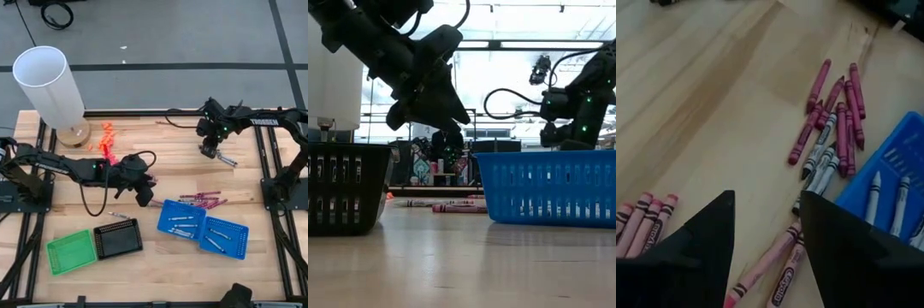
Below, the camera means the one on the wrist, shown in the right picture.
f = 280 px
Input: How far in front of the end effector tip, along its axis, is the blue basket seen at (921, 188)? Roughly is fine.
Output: 15 centimeters
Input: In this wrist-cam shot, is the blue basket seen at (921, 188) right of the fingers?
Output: Yes
